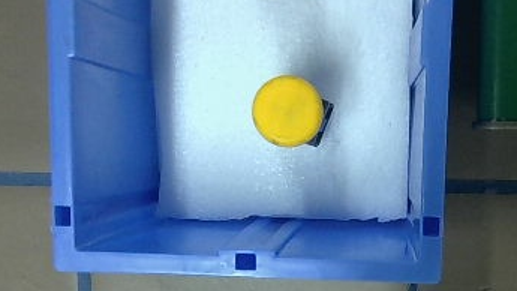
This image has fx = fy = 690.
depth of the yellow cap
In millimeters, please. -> 376
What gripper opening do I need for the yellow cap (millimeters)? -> 37
